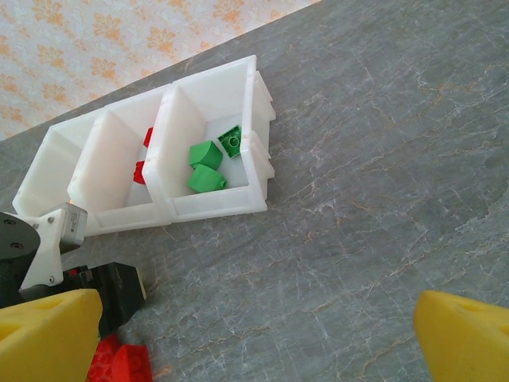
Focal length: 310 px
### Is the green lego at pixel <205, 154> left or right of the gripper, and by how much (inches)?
left by 2.5

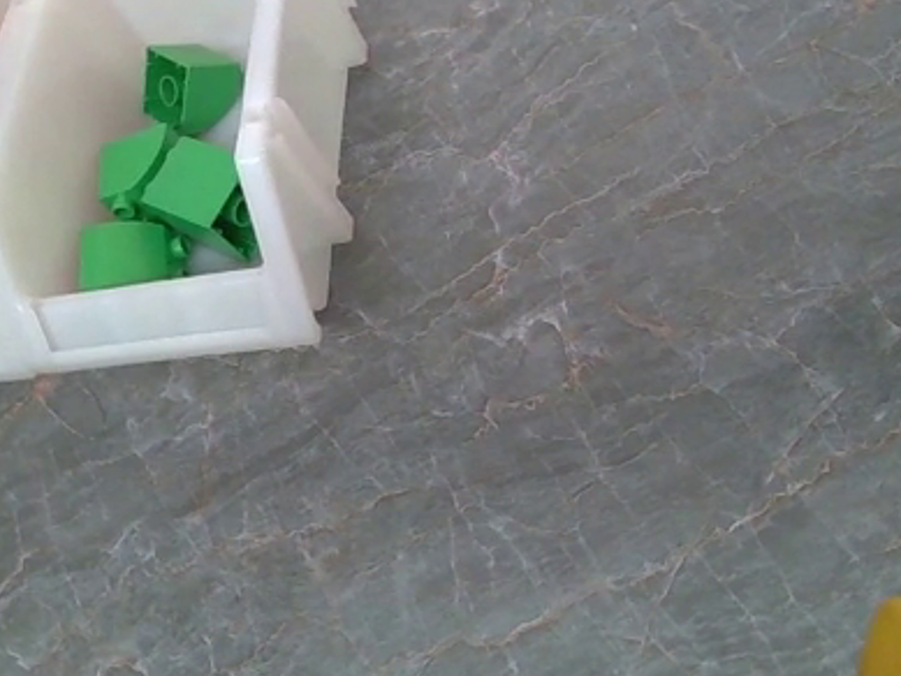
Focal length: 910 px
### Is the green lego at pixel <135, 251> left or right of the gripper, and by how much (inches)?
left by 4.2

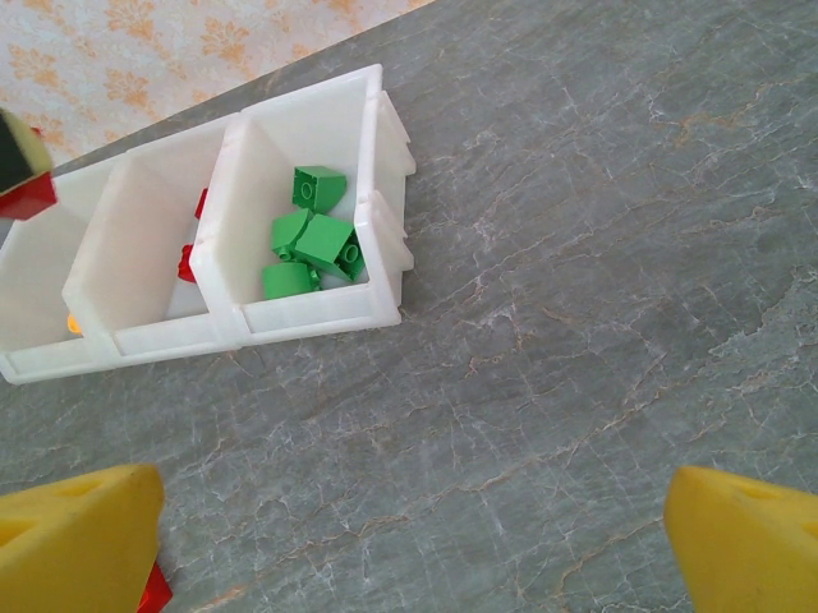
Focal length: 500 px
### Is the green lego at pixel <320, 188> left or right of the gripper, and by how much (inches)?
left by 3.0

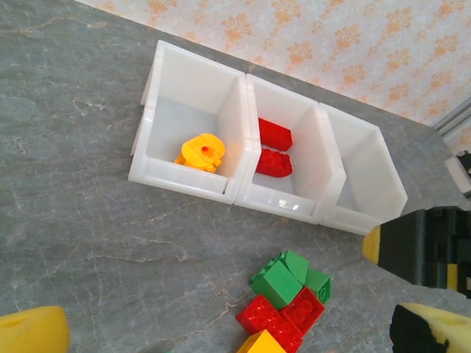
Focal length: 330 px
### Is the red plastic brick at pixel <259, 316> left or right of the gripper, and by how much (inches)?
right by 1.3

